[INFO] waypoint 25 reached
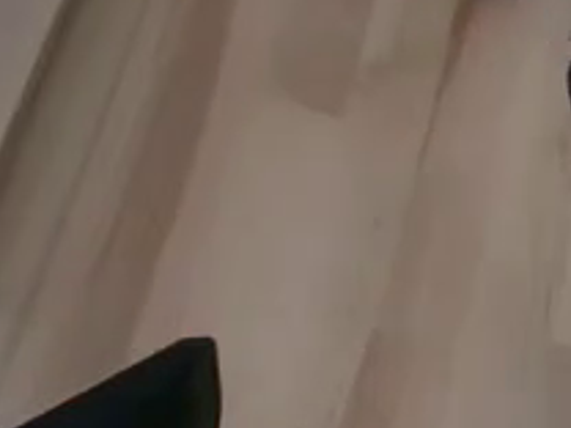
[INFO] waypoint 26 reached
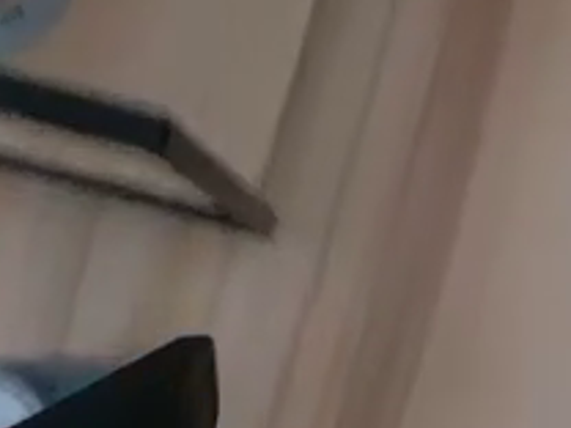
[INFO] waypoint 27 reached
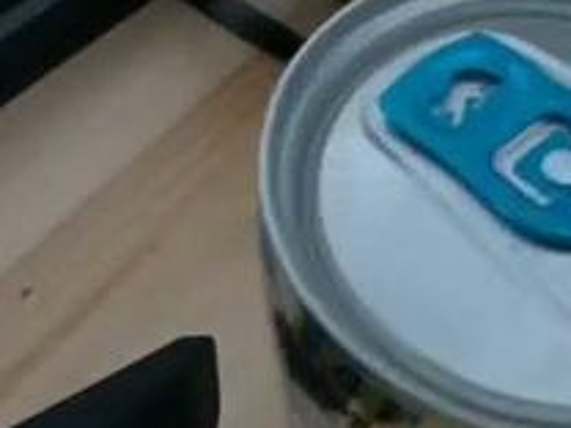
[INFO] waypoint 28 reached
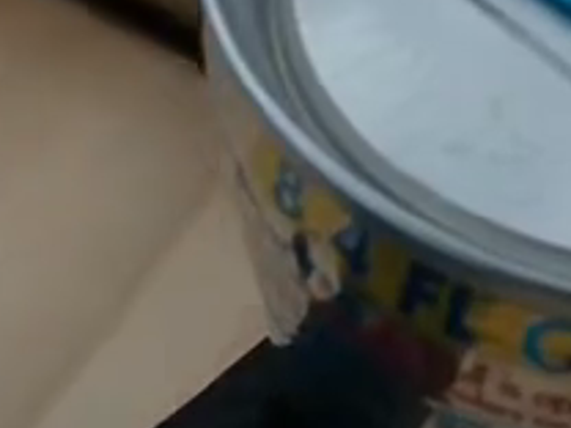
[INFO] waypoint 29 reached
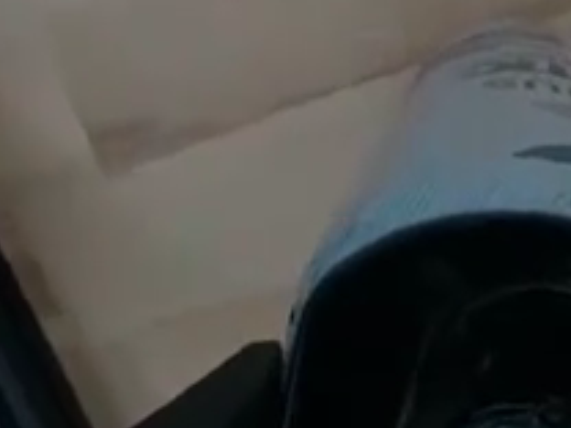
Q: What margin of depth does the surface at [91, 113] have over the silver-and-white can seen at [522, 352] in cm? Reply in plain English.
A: That's about 17.7 cm.
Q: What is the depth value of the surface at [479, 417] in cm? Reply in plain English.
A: About 8.9 cm.
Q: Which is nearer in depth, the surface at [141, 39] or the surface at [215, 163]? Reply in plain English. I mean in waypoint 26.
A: The surface at [215, 163] is closest.
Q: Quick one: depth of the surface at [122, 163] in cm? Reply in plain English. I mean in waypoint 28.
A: Around 20.4 cm.
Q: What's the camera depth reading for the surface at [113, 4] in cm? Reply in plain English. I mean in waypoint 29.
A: 25.3 cm, roughly.
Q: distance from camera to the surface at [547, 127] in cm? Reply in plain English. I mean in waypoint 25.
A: About 48.5 cm.
